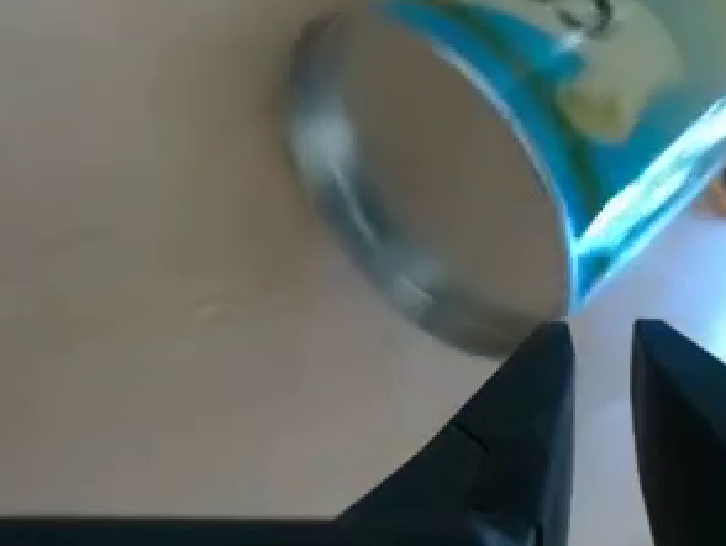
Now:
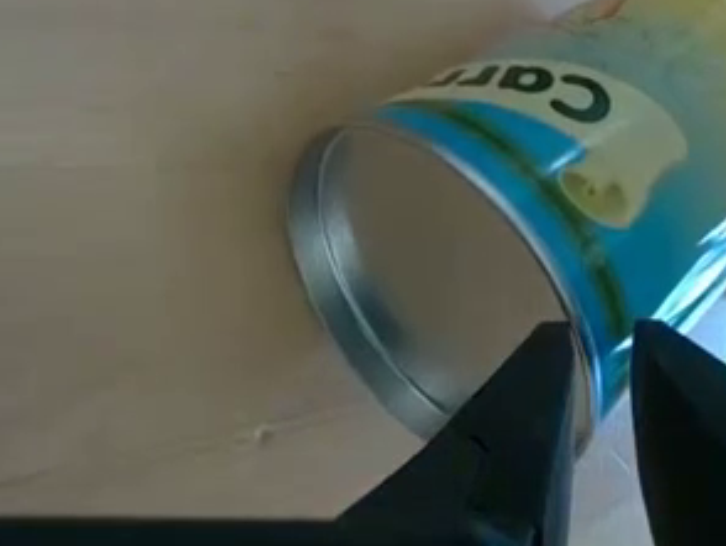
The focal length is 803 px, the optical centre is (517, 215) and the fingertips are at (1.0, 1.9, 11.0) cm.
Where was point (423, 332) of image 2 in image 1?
[416, 226]
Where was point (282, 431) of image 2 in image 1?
[264, 309]
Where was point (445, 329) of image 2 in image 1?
[439, 226]
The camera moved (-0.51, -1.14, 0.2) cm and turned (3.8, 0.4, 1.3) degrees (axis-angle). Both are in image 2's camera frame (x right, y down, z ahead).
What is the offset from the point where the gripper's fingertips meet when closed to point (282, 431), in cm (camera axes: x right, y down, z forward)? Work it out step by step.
Same point in image 1: (264, 309)
Lens distortion: small
Corrected for the turn = (264, 309) rotated by (-3.8, -0.4, -1.3) degrees = (258, 370)
Shift in y = 370 − 431 = -61 px
Pixels from centre = 370 − 215 = 155 px
Depth = (focal length × move down − pixels from centre × move ahead) / shift = (803 × (-1.14) − 155 × 0.2) / (-61) = (-915.42 − 31) / (-61) = -946.42 / (-61) = 15.5 cm
Right of the camera = (x − centre x) × depth / focal length = (282 − 517) × 15.5 / 803 = -4.5 cm
Down from the camera = (y − centre y) × depth / focal length = (431 − 215) × 15.5 / 803 = 4.2 cm
Offset = (right, down, depth) − fingertips = (-4.5, 4.2, 15.5) − (1.0, 1.9, 11.0) = (-5.5, 2.3, 4.5) cm
Between the fingers? no
